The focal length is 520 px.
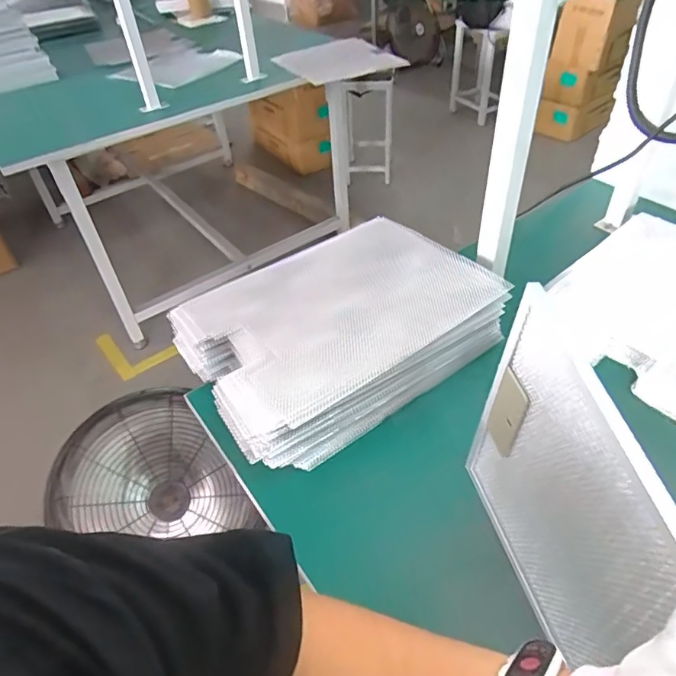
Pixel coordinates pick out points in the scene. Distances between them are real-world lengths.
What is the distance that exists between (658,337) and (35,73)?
5.786 feet

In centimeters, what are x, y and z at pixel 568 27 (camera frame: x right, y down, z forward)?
(97.3, -131.2, 219.1)

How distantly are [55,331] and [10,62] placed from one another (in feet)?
2.933

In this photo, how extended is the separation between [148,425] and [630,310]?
897 mm

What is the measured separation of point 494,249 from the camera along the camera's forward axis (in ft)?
2.263

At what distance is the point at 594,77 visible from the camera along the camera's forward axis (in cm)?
235.7

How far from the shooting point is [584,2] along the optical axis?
2.100 metres

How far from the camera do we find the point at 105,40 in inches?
79.07

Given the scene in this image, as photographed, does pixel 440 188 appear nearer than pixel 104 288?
No

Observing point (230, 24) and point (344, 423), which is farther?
point (230, 24)

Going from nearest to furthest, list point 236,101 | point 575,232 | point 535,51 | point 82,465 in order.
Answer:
point 535,51 → point 575,232 → point 82,465 → point 236,101

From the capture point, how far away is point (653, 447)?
0.608 meters

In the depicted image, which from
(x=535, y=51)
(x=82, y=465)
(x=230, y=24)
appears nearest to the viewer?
(x=535, y=51)

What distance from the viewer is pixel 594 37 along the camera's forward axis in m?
2.208

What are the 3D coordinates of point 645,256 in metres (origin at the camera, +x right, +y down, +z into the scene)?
(0.435, -0.115, 0.732)

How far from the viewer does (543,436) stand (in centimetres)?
49.2

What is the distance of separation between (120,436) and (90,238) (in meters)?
1.575

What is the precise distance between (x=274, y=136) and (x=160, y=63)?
31.83 inches

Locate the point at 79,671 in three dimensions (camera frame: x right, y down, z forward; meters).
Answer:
(-0.112, 0.144, 0.224)

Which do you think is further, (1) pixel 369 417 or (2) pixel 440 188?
(2) pixel 440 188

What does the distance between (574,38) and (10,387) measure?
8.708 ft

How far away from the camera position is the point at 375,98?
214.7cm

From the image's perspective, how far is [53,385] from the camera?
72.33 inches
